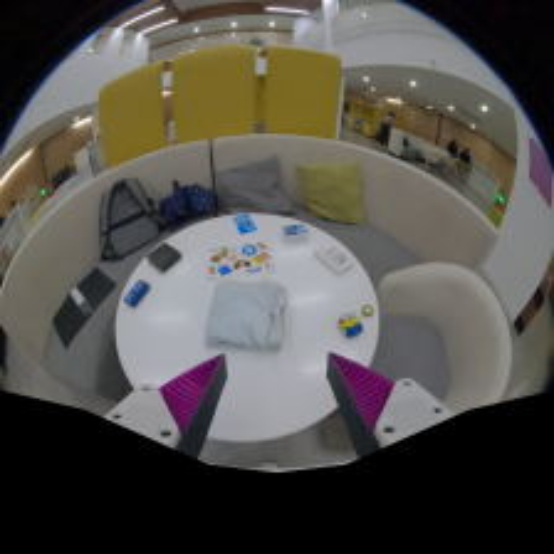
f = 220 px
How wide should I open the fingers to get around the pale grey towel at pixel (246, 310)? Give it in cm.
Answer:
19.4 cm.
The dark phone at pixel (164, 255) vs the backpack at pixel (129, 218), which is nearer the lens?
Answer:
The dark phone.
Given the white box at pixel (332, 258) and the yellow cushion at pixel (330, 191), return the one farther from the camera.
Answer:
The yellow cushion.
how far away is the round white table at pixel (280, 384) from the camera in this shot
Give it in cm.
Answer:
44.6 cm.
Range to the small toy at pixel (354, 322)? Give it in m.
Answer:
0.523 m.
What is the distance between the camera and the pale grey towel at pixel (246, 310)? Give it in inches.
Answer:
21.8 in.
